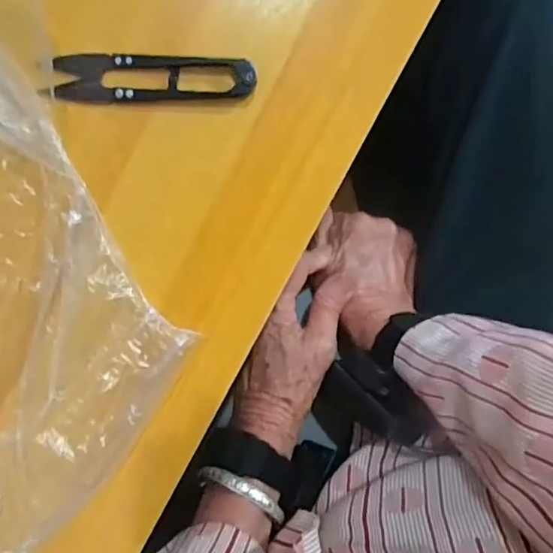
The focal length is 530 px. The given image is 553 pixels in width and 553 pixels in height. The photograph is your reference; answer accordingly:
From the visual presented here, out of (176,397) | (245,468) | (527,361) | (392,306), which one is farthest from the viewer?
(392,306)

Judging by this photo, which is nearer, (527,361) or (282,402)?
(527,361)

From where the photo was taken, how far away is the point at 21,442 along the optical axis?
0.915 feet

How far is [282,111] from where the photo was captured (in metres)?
0.264

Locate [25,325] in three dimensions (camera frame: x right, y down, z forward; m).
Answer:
(-0.127, 0.025, 0.270)

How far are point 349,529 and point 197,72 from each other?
0.254m

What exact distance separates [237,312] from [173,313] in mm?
33

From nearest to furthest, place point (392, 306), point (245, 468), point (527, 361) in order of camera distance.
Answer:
point (527, 361)
point (245, 468)
point (392, 306)

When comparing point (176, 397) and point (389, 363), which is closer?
point (176, 397)

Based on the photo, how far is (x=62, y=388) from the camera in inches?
10.82

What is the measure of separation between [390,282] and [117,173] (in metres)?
0.201

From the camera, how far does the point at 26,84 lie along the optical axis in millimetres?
248

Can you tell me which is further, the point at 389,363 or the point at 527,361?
the point at 389,363

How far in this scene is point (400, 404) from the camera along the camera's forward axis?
0.326 m

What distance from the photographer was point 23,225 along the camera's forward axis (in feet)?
0.866

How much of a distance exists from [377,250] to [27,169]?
22.6cm

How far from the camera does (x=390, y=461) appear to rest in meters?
0.348

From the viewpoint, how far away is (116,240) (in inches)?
10.53

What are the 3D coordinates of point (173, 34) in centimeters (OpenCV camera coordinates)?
(-16.3, -38.0, 83.8)

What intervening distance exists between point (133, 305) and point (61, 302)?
0.035 m

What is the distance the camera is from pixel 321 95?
10.36 inches

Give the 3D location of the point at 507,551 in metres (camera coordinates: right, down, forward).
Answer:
(0.109, 0.129, 0.251)

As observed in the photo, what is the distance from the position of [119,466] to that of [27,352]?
0.077 metres
